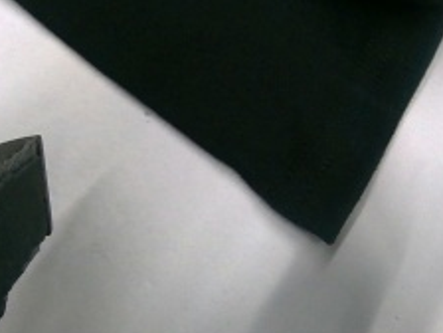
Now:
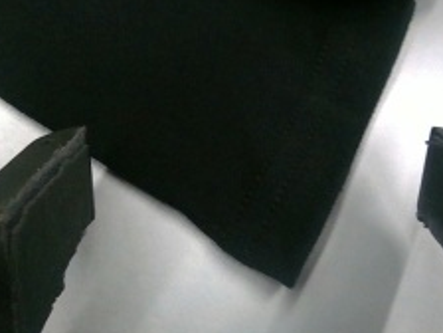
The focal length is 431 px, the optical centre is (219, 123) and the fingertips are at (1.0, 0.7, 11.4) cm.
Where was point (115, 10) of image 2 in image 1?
out of view
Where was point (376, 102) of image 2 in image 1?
[410, 98]
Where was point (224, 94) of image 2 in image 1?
[277, 75]
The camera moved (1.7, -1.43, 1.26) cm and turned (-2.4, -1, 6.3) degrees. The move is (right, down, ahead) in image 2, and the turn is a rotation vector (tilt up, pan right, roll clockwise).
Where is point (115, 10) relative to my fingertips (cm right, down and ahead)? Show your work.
Same point in image 1: out of view, so can't triangulate
Estimated depth ≈ 12.6 cm
Right of the camera = (x - centre x) * depth / focal length = (115 - 219) * 12.6 / 431 = -3.0 cm
Down from the camera = (y - centre y) * depth / focal length = (10 - 123) * 12.6 / 431 = -3.3 cm
Offset = (right, down, depth) - fingertips = (-3.0, -3.3, 12.6) - (1.0, 0.7, 11.4) = (-4.0, -4.0, 1.2) cm
Would the fingertips close on that exact spot? no
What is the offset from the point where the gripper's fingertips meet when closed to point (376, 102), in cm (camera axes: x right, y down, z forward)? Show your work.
Same point in image 1: (410, 98)
Lens distortion: small
With the camera's turn undone = (410, 98) rotated by (2.4, 1, -6.3) degrees = (415, 58)
Disparity in y = 58 - 102 = -44 px
Pixels from centre = 58 - 123 = -65 px
Depth = (focal length * move down - pixels from centre * move ahead) / disparity = (431 * (-1.43) - (-65) * 1.26) / (-44) = (-616.33 - (-81.9)) / (-44) = -534.43 / (-44) = 12.1 cm
Right of the camera = (x - centre x) * depth / focal length = (376 - 219) * 12.1 / 431 = 4.4 cm
Down from the camera = (y - centre y) * depth / focal length = (102 - 123) * 12.1 / 431 = -0.6 cm
Offset = (right, down, depth) - fingertips = (4.4, -0.6, 12.1) - (1.0, 0.7, 11.4) = (3.4, -1.3, 0.7) cm
Would the fingertips close on that exact spot? maybe
